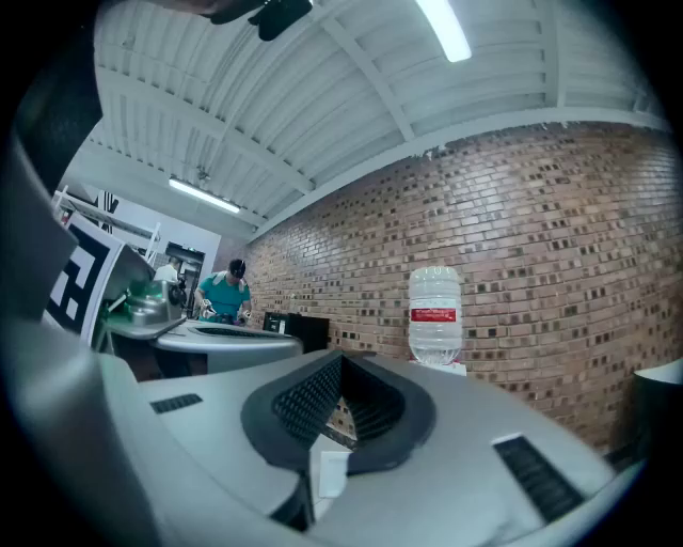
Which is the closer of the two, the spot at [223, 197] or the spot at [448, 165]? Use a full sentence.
Comparing the spot at [223, 197] and the spot at [448, 165], the smaller distance from the camera belongs to the spot at [448, 165].

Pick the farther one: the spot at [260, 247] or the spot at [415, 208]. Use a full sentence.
Between the spot at [260, 247] and the spot at [415, 208], the one lying at greater depth is the spot at [260, 247].

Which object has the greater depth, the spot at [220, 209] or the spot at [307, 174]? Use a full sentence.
In this photo, of the spot at [220, 209] and the spot at [307, 174], the more distant one is the spot at [220, 209].

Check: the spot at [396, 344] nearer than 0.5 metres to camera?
no

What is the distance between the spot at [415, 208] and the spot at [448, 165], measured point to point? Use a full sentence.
In the real scene, the spot at [415, 208] and the spot at [448, 165] are separated by 0.47 metres, point to point.

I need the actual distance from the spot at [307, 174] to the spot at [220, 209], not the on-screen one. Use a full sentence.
A string stretched from the spot at [307, 174] to the spot at [220, 209] would measure 2.14 metres.

